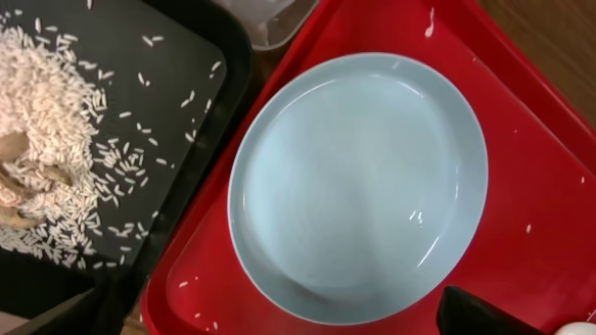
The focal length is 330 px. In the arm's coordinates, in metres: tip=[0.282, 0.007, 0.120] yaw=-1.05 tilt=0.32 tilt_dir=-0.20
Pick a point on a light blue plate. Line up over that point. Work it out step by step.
Light blue plate: pixel (359, 183)
Spot straight below the gripper: (238, 198)
Offset right in the image ≈ 0.087 m
Offset up in the image ≈ 0.004 m
Image right, in the arm's axes = (cos(yaw), sin(yaw)) = (cos(-1.05), sin(-1.05)) = (0.498, -0.867)
Image up, in the arm's axes = (-sin(yaw), cos(yaw)) = (0.867, 0.498)
Move = offset right * image right + offset up * image up = 0.087 * (0.498, -0.867) + 0.004 * (0.867, 0.498) = (0.047, -0.073) m
Goal = tip + move = (0.282, 0.007) + (0.047, -0.073) = (0.329, -0.066) m
Distance to move = sqrt(0.047^2 + (-0.073)^2) = 0.087 m
Already lined up (within 0.02 m)? 0.087 >= 0.02, so no
